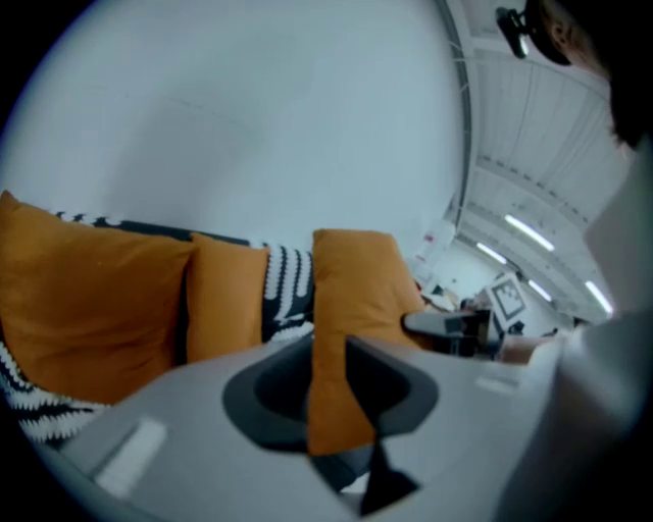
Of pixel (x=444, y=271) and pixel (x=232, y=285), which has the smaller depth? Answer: Pixel (x=232, y=285)
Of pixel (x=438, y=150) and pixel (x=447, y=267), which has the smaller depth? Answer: Pixel (x=438, y=150)
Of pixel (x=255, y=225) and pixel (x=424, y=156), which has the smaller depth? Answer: Pixel (x=255, y=225)
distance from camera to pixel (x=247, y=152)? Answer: 0.313 meters
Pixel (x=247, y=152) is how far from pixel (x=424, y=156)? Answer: 1.174 meters
